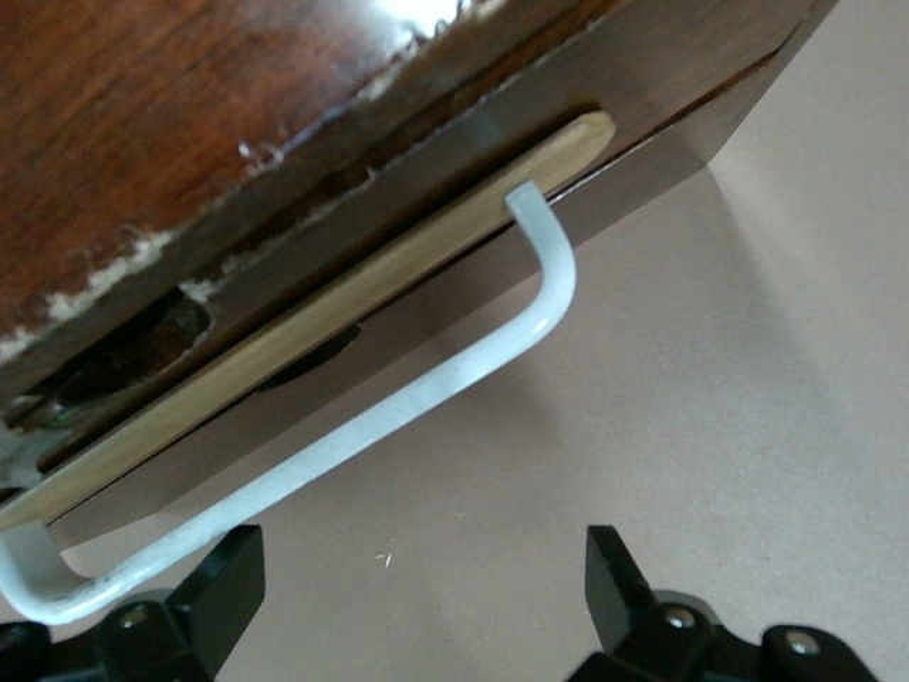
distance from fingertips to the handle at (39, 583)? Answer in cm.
9.9 cm.
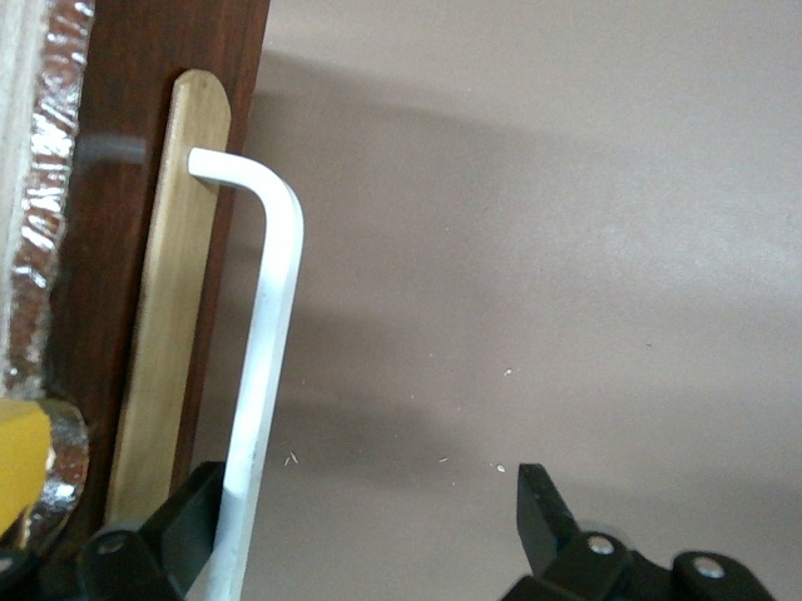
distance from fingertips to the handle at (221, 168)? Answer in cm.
11.3 cm.
